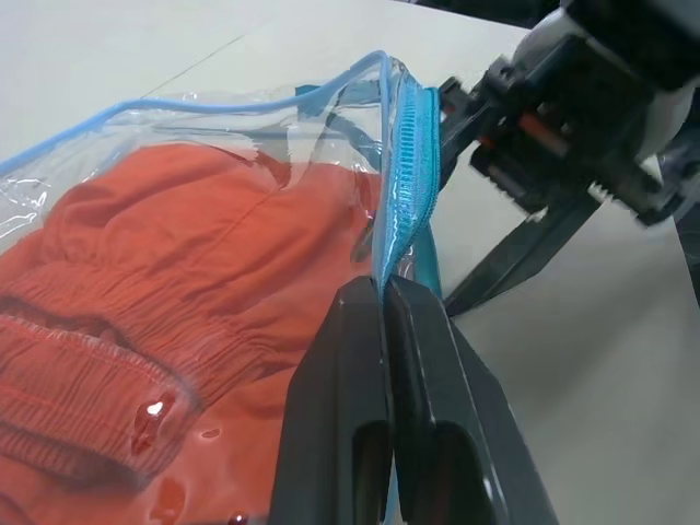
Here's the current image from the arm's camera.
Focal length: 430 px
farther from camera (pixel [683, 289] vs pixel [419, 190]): Pixel [683, 289]
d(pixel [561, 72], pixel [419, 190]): 7.6 centimeters
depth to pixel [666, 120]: 13.8 centimeters
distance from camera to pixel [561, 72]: 13.8 centimeters
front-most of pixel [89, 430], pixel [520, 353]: Pixel [89, 430]
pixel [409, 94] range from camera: 12.3 centimeters
